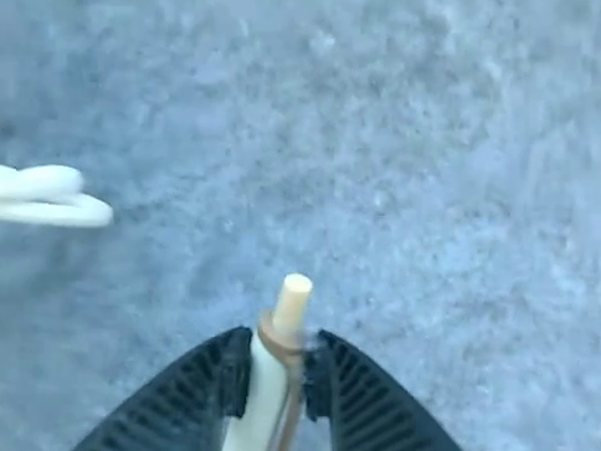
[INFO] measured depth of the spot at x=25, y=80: 0.20 metres
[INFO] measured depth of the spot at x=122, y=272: 0.19 metres
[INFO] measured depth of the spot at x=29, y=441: 0.20 metres
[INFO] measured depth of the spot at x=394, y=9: 0.17 metres
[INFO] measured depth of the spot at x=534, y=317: 0.16 metres
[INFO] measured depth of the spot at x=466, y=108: 0.17 metres
